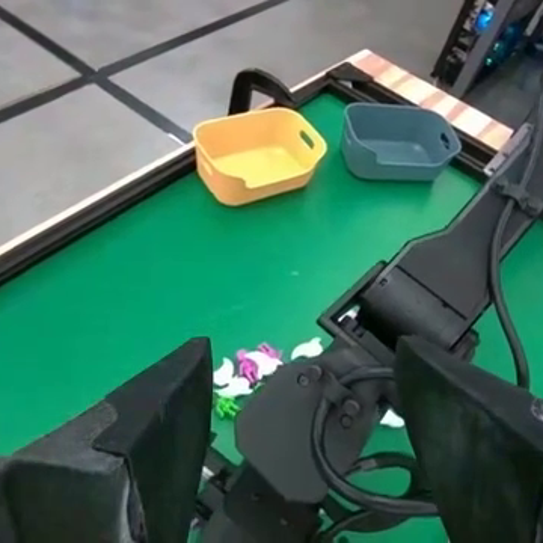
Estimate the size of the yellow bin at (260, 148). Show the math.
Actual span ≈ 16.9 cm
Opposite edges: (197, 169), (322, 138)
Apparent span = sqrt((322 - 197)^2 + (169 - 138)^2) = 129 px
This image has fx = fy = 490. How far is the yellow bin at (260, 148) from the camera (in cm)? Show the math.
Distance = focal length * actual span / apparent span = 490 * 16.9 / 129 = 64.2 cm
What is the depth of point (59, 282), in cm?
50.8
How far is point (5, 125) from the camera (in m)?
2.009
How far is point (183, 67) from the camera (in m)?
2.500
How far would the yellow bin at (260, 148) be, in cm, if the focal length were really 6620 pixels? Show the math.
Distance = focal length * actual span / apparent span = 6620 * 16.9 / 129 = 867.3 cm
